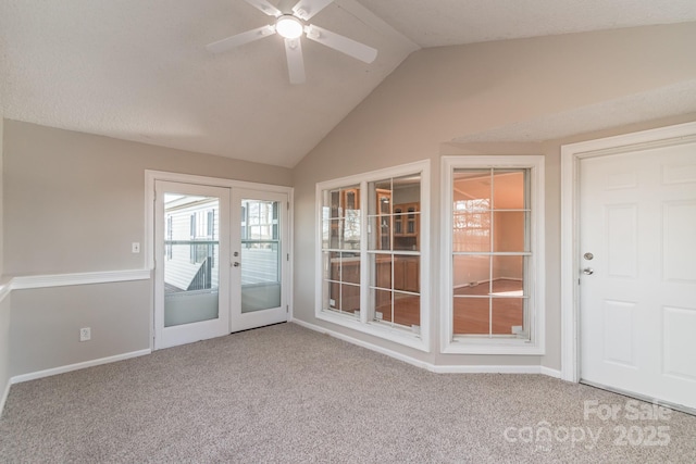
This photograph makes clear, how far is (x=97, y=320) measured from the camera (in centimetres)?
317

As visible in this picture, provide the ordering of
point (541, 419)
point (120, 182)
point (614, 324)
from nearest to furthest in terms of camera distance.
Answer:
point (541, 419)
point (614, 324)
point (120, 182)

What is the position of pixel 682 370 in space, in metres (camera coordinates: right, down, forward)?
(2.50, 1.03, 2.33)

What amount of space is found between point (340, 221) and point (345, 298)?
3.31 ft

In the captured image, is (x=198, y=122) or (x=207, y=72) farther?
(x=198, y=122)

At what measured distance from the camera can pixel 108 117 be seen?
2.99 m

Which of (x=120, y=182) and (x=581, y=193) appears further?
(x=120, y=182)

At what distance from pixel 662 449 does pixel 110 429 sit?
11.5 feet

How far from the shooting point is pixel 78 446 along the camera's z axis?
1922mm

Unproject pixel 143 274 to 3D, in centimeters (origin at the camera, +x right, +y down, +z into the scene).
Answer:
(-226, 47, 344)

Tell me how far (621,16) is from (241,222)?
13.4ft

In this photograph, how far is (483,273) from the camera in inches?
119

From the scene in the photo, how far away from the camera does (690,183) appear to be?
2.30m

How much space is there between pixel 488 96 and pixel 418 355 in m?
2.47

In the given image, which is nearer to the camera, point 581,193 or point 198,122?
point 581,193

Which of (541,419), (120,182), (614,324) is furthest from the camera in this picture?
(120,182)

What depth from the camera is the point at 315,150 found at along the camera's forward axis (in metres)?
4.34

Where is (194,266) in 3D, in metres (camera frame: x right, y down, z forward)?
(-1.91, 0.43, 3.87)

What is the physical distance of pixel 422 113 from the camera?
307 centimetres

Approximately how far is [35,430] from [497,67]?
14.1 feet

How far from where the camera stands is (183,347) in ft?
11.9

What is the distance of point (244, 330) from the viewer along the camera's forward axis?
4.20m

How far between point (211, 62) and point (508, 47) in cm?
250
